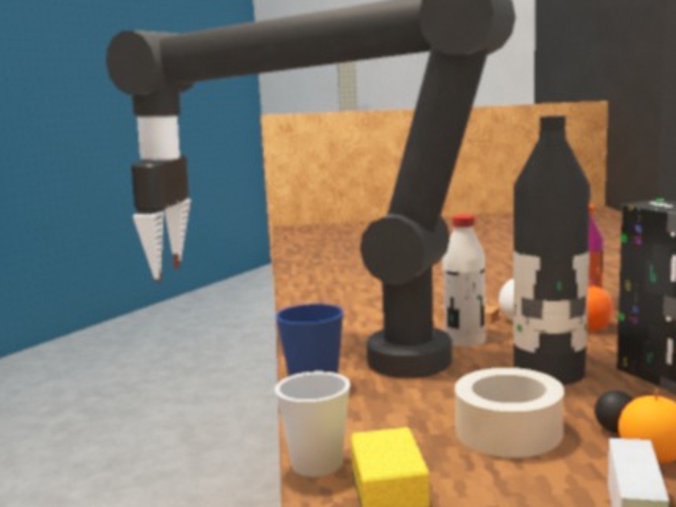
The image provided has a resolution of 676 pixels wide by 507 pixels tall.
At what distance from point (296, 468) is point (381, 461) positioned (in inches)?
4.21

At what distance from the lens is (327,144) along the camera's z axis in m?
1.941

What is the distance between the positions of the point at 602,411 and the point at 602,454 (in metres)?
0.046

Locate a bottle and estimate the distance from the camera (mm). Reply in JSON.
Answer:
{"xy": [552, 258], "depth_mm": 832}

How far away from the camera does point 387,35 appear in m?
0.851

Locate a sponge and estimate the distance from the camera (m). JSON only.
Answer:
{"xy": [389, 476], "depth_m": 0.611}

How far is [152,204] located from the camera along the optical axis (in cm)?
103.5

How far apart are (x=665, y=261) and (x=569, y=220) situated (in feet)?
0.379

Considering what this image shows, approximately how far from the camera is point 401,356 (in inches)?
35.67

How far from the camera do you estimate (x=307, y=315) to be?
919mm

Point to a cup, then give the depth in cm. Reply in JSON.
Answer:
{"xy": [315, 420], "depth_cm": 67.8}

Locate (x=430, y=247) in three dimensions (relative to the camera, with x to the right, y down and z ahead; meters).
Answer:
(0.111, -0.008, 0.890)

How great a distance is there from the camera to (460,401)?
73.6cm

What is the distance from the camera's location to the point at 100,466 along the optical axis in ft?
7.129

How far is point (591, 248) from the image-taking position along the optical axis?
1096mm

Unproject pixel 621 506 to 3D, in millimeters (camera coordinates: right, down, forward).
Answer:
(213, 190, 550)
